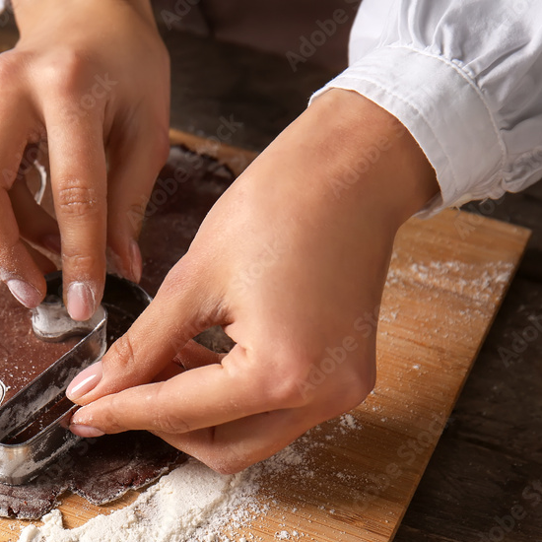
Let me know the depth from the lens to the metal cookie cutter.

Its depth is about 17.2 in.

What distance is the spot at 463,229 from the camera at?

It's about 21.1 in away.

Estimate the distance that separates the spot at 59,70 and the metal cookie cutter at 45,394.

They're about 4.6 in apart.

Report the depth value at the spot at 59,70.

I'd estimate 17.8 in.

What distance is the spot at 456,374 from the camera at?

It's 18.8 in away.

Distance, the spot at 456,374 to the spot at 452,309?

My estimate is 1.4 in.

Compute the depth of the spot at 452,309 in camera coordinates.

Somewhere near 19.8 in.

